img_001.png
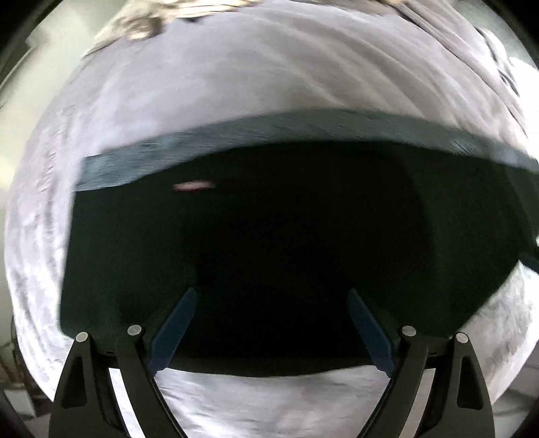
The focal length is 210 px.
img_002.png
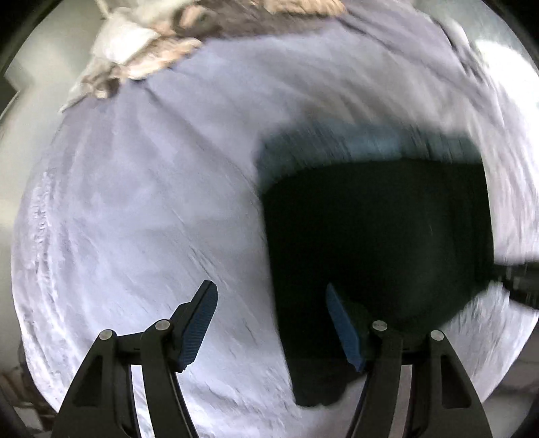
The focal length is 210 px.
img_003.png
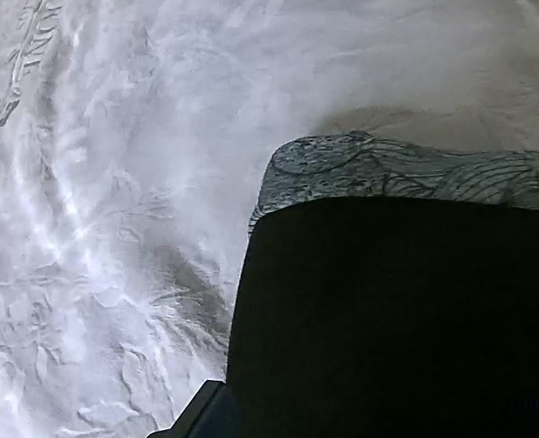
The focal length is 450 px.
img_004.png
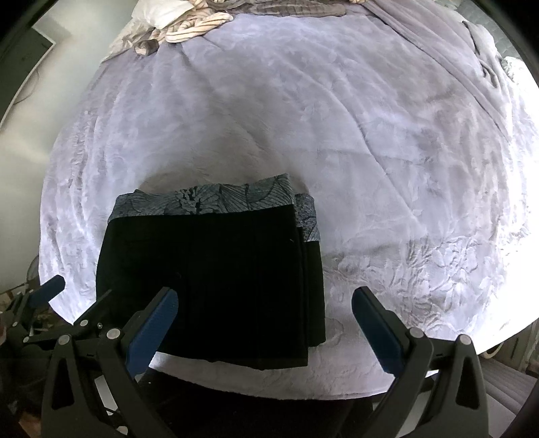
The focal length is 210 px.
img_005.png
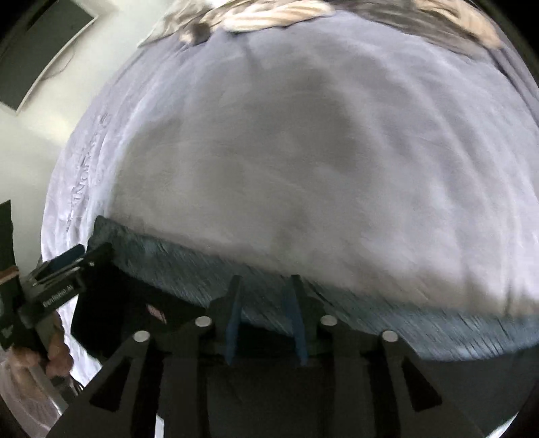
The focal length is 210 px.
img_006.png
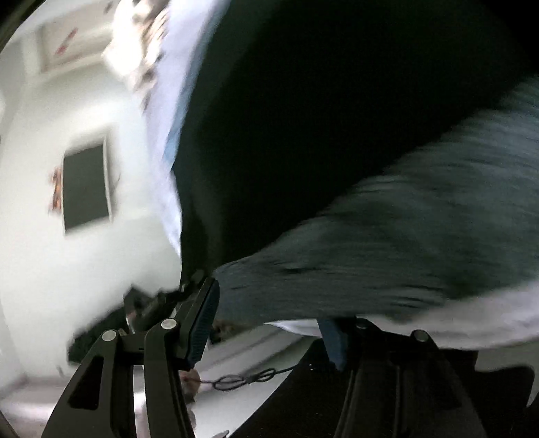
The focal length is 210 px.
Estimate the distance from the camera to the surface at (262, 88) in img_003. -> 331 mm
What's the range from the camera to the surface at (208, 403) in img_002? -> 162 mm
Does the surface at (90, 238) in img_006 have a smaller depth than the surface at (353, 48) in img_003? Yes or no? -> No
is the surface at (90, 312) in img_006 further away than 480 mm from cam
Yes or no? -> Yes
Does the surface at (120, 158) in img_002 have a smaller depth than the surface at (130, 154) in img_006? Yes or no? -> Yes
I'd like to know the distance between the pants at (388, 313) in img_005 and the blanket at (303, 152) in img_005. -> 131 mm
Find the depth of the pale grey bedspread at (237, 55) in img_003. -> 345 mm
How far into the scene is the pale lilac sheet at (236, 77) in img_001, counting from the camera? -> 212 mm
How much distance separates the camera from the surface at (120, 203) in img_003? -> 333 mm
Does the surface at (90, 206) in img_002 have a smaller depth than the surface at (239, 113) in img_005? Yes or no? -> No
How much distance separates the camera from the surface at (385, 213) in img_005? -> 125 mm
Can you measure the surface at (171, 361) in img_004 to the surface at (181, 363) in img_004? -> 18 mm
